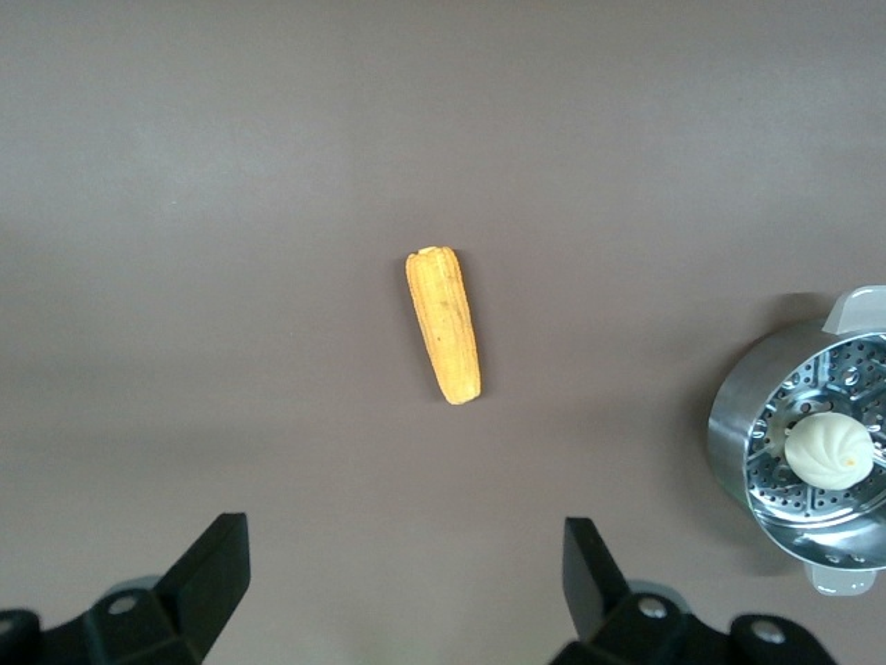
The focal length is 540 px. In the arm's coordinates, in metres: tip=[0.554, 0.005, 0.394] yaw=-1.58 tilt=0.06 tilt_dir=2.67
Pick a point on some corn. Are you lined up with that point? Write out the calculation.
Corn: at (445, 323)
Going straight down, the gripper lands at: (441, 333)
Gap right in the image ≈ 0.003 m
Gap up in the image ≈ 0.010 m
Image right, in the arm's axes = (cos(yaw), sin(yaw)) = (cos(-1.58), sin(-1.58)) = (-0.009, -1.000)
Image up, in the arm's axes = (-sin(yaw), cos(yaw)) = (1.000, -0.009)
Move = gap right × image right + gap up × image up = 0.003 × (-0.009, -1.000) + 0.010 × (1.000, -0.009) = (0.010, -0.003) m
Target = tip + move = (0.554, 0.005) + (0.010, -0.003) = (0.564, 0.002) m
Distance to move = √(0.010² + (-0.003)²) = 0.010 m
Lined up (within 0.02 m)? 0.010 < 0.02, so yes
